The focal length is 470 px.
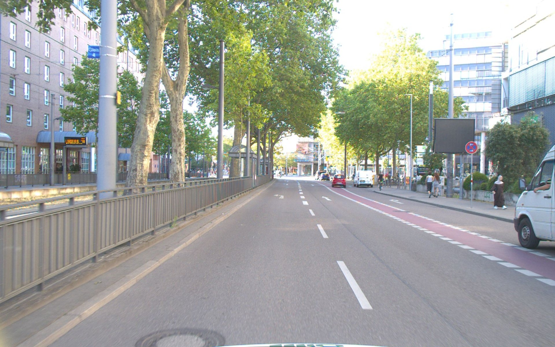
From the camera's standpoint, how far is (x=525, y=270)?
8.27 metres

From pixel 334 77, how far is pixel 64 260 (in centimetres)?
3801

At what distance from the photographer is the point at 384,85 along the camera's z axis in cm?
5941

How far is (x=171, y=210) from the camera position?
415 inches

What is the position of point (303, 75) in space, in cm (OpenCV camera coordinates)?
(172, -742, 3832)

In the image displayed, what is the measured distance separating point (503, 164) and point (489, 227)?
11359mm

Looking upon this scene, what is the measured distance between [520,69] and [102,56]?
38.4 meters

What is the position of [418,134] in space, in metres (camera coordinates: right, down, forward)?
(17.34, -4.33, 59.31)

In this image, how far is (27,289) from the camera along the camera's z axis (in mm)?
4677

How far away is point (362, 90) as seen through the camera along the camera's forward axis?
6489 centimetres

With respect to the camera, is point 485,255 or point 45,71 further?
point 45,71

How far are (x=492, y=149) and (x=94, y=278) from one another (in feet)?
78.7

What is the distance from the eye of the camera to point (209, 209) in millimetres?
16440

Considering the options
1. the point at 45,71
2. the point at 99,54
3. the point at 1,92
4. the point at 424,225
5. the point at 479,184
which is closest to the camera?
the point at 99,54

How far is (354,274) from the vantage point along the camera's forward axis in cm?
739

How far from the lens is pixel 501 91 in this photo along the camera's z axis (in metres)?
42.2

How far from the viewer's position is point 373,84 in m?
61.0

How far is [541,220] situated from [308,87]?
34238 millimetres

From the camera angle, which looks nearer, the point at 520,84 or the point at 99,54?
the point at 99,54

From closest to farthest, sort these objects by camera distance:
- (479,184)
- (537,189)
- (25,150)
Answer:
(537,189) → (479,184) → (25,150)

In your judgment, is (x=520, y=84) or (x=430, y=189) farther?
(x=520, y=84)

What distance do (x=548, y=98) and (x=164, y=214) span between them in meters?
33.7

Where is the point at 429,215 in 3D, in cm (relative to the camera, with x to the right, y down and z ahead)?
(611, 178, 1933)
